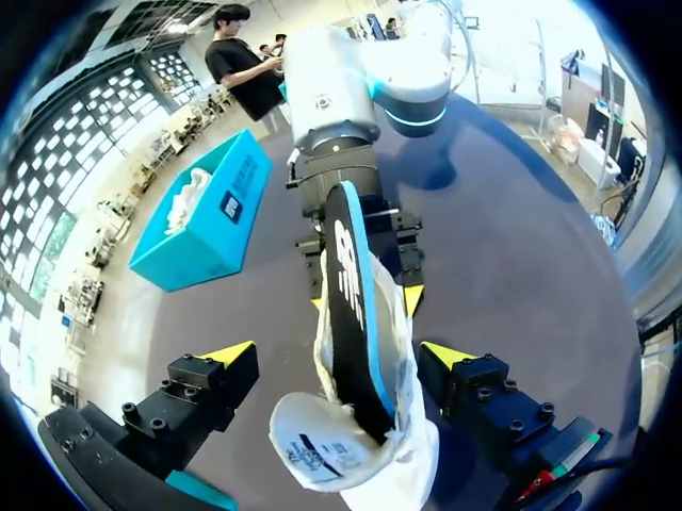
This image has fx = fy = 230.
How far is the spot at pixel 463,230 from me, looking through this camera? Measure in cm.
27.9 centimetres
Tell me how far into the scene the spot at pixel 460,142 sits, measured from the camera. Measure in cm.
37.7 centimetres
Looking at this photo, what's the depth of the spot at pixel 181,211? Measure in cm.
45.3 centimetres
